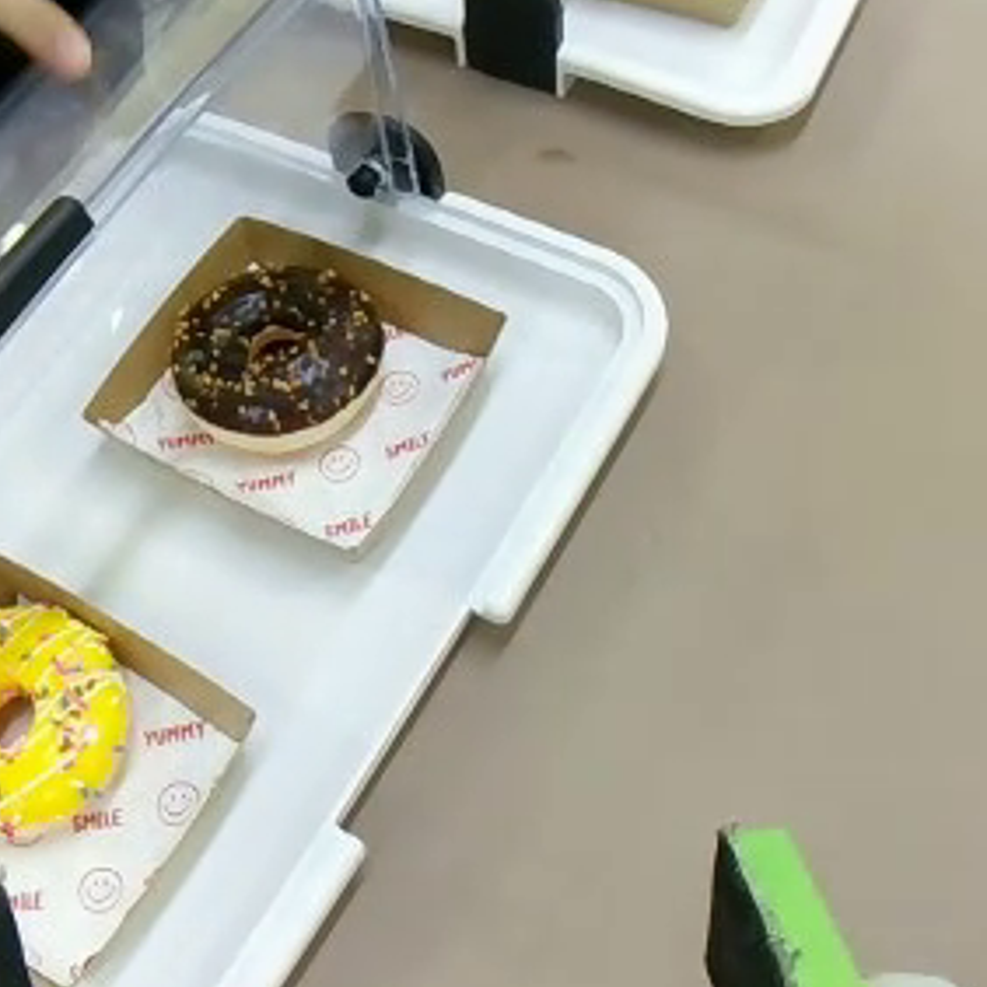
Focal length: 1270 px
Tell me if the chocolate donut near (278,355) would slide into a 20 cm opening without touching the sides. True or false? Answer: true
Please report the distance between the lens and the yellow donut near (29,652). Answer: approx. 48.6 cm
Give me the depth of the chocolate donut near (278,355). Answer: approx. 54.0 cm
